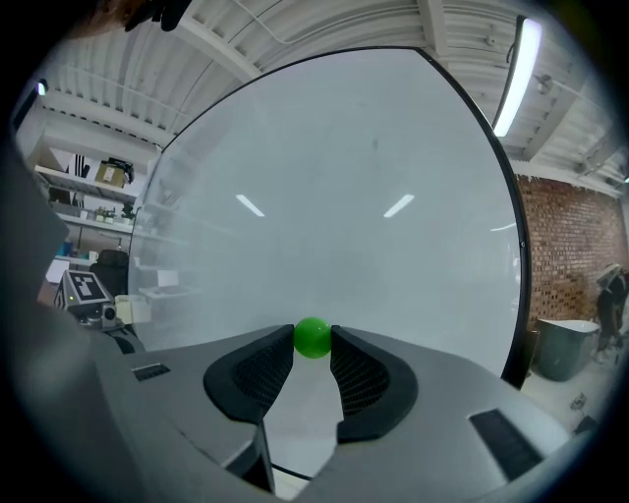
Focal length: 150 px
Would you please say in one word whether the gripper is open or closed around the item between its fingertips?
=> Closed
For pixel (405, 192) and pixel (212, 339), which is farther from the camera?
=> pixel (212, 339)
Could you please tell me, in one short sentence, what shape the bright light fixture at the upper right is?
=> It is a long, narrow strip.
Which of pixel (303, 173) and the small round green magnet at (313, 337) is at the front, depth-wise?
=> small round green magnet at (313, 337)
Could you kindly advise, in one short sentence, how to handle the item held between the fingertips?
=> Keep a steady, gentle grip on both sides so that it doesn't slip out.
